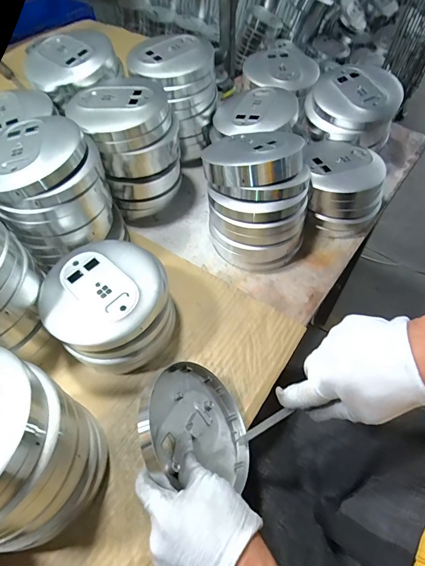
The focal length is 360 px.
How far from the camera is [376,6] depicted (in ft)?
4.184

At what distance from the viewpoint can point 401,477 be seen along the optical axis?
37.1 centimetres

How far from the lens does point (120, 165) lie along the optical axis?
495mm

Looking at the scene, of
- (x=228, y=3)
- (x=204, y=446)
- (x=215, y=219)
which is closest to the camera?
(x=204, y=446)

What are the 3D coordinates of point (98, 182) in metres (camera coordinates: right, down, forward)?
(-0.147, -0.129, 0.460)

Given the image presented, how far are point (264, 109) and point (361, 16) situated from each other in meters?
1.060

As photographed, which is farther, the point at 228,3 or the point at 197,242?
the point at 228,3

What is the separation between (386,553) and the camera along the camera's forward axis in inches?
12.29

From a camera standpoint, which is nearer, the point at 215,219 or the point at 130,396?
the point at 130,396

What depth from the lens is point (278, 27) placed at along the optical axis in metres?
1.206

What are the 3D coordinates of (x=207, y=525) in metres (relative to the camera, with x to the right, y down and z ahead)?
(-0.004, 0.180, 0.264)

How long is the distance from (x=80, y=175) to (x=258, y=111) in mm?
295

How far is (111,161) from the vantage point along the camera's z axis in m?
0.489

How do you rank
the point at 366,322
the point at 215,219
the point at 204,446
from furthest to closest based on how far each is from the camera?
1. the point at 215,219
2. the point at 204,446
3. the point at 366,322

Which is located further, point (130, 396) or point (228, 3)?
point (228, 3)

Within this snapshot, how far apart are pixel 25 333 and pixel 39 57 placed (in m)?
0.412

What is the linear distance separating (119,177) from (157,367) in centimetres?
26.9

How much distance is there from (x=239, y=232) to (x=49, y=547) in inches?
15.54

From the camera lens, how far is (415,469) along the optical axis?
0.375 metres

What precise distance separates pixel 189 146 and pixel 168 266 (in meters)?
0.247

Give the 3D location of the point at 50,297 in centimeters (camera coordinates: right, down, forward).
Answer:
(-17.8, 1.6, 39.3)

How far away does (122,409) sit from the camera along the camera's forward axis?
41.0 cm

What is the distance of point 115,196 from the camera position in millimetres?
534
